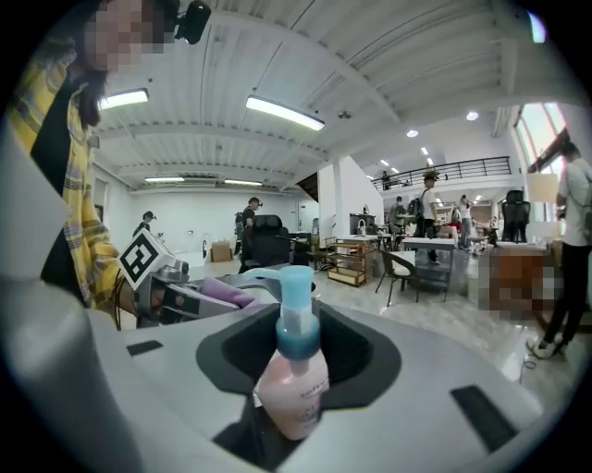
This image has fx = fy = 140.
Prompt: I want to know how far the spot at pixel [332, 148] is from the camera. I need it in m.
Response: ~2.981 metres

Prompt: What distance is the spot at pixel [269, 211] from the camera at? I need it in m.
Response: ~5.190 metres

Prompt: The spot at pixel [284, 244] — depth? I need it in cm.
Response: ~161.3 centimetres

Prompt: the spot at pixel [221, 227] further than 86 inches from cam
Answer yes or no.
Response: yes

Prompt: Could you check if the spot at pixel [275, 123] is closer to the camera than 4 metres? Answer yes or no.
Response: yes

